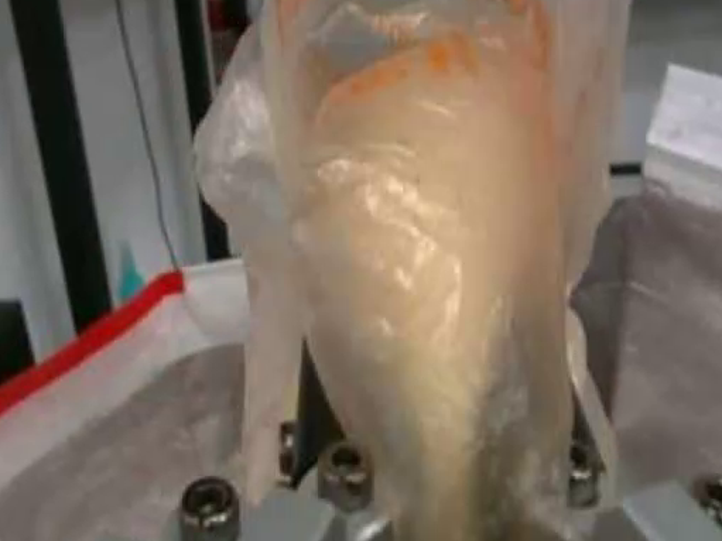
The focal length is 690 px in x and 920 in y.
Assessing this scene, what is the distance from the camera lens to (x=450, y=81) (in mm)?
114

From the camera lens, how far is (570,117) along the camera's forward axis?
12.0 cm

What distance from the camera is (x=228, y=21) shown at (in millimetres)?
1947

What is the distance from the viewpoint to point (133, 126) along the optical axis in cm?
124.3

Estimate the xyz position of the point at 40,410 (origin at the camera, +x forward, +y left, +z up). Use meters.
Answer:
(0.223, 0.106, -0.035)

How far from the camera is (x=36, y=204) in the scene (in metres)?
0.923

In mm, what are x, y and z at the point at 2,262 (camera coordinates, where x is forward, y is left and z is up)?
(860, 453, 8)

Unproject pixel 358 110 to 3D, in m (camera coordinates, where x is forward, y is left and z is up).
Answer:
(0.113, 0.001, 0.019)

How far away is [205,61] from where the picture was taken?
53.82 inches

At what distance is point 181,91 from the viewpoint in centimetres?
144.3

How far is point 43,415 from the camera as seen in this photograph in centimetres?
22.4

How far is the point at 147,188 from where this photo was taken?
1.303m
